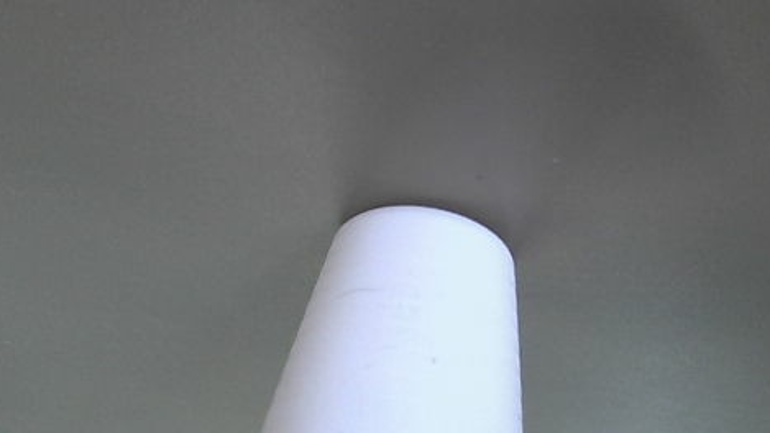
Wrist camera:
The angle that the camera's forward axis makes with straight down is 60 deg.
